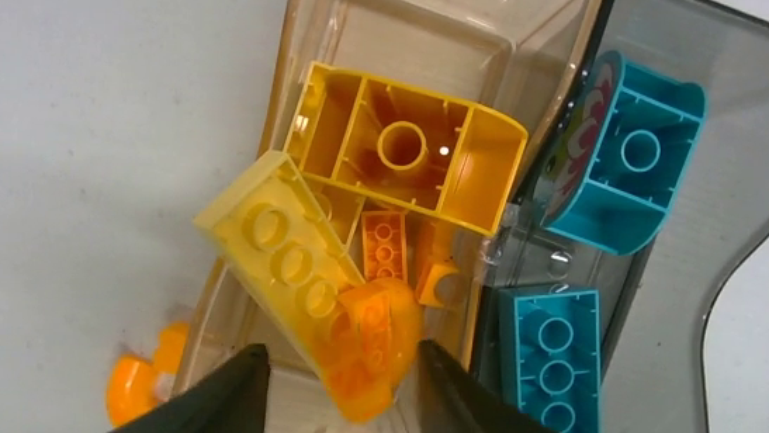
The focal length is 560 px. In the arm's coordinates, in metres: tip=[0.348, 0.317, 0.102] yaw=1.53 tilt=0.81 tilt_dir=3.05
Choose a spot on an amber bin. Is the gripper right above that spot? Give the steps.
Amber bin: pixel (482, 21)
Going straight down, the gripper lands at: (341, 334)
Gap right in the image: about 0.055 m
Gap up in the image: about 0.114 m
Image right, in the arm's axes = (cos(yaw), sin(yaw)) = (cos(1.53), sin(1.53)) = (0.041, 0.999)
Image up, in the arm's axes = (-sin(yaw), cos(yaw)) = (-0.999, 0.041)
Move = gap right * image right + gap up * image up = 0.055 * (0.041, 0.999) + 0.114 * (-0.999, 0.041) = (-0.112, 0.060) m
Target = tip + move = (0.348, 0.317) + (-0.112, 0.060) = (0.236, 0.377) m
Distance to move = sqrt((-0.112)^2 + 0.060^2) = 0.127 m
Lined up (within 0.02 m)? 0.127 >= 0.02, so no
